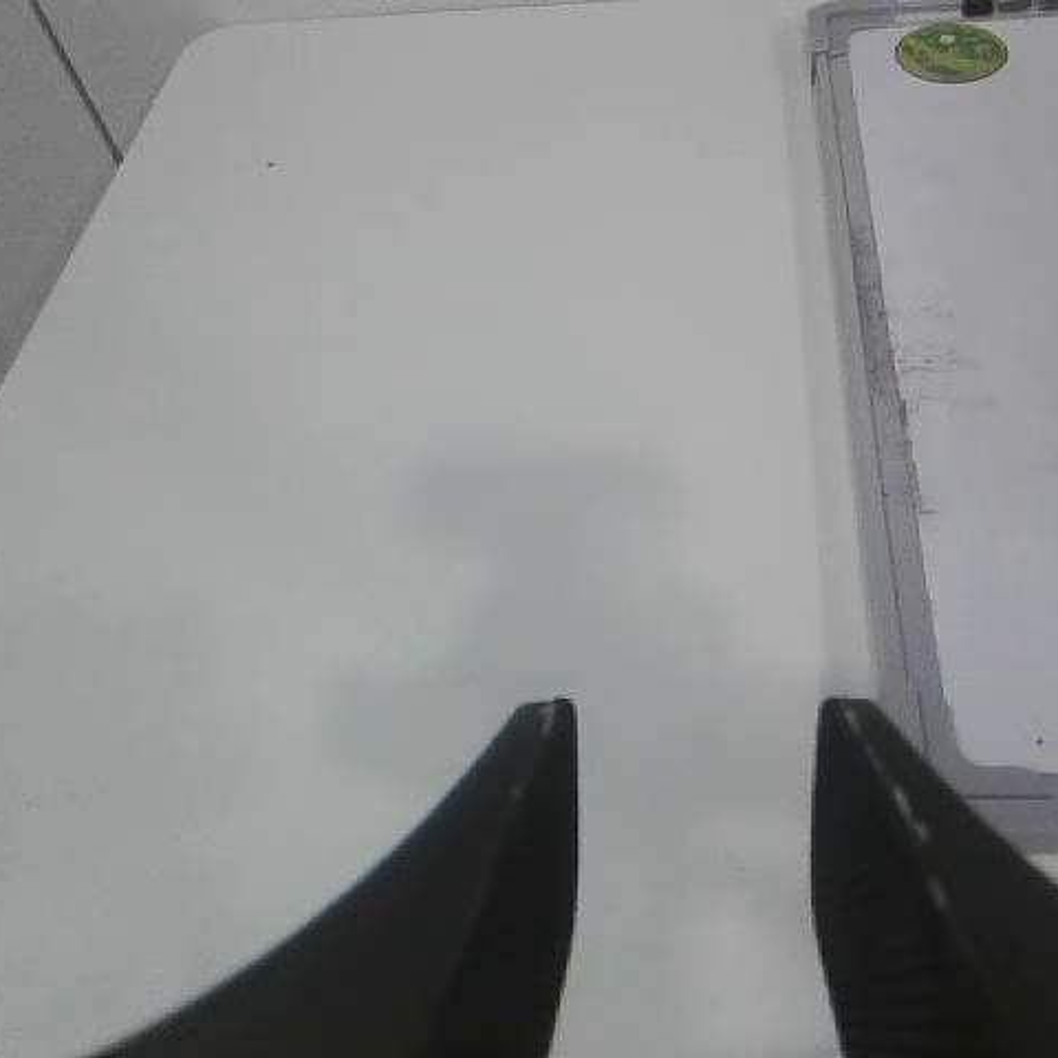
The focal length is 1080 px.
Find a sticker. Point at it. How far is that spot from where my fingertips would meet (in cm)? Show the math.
Where the fingertips would meet: pixel (699, 814), depth ≈ 12.0 cm
Sticker: pixel (946, 54), depth ≈ 55.4 cm
Ahead = object depth - fingertip depth = 55.4 - 12.0 = 43.4 cm
Right of the fingertips ≈ 13.5 cm
Down from the fingertips ≈ -25.9 cm
Distance = sqrt(ahead^2 + right^2 + down^2) = sqrt(43.4^2 + 13.5^2 + (-25.9)^2) = 52.3 cm
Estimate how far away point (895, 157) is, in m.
0.506
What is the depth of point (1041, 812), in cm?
31.1
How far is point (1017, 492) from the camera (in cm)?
38.2
